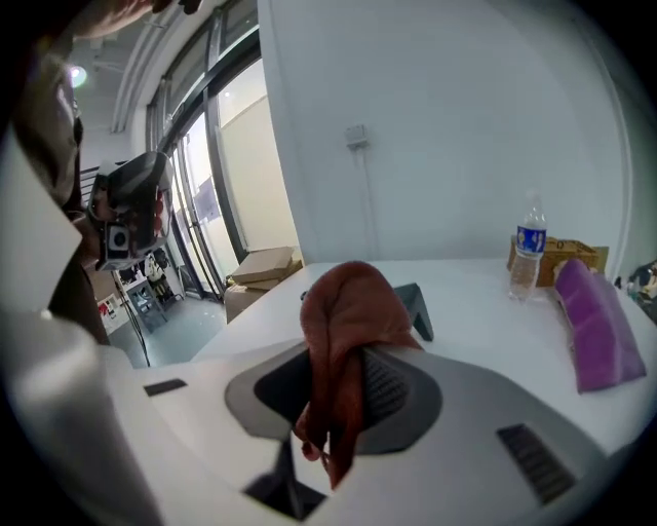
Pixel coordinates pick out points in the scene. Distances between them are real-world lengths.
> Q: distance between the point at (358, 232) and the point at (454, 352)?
~550 millimeters
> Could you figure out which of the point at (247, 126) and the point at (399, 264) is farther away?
the point at (247, 126)
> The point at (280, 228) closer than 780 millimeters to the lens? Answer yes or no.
no
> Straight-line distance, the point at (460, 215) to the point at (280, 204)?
~1116 millimeters
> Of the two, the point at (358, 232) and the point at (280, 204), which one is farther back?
the point at (280, 204)
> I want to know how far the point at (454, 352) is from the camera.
~187 millimeters
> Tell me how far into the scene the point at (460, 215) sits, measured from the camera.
~488 millimeters
